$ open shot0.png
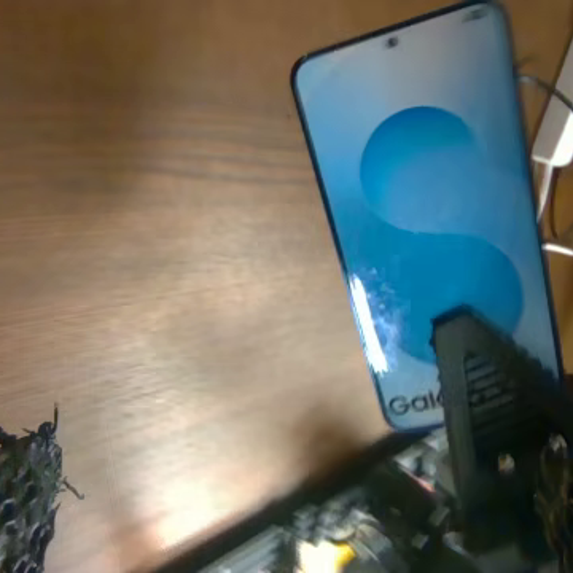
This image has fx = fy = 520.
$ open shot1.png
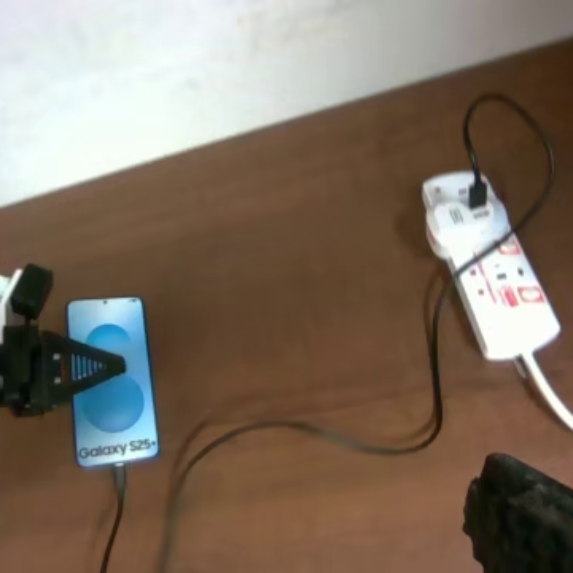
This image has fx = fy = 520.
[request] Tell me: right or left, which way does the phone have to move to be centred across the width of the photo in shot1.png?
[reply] right
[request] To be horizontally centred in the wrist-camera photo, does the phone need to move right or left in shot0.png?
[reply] left
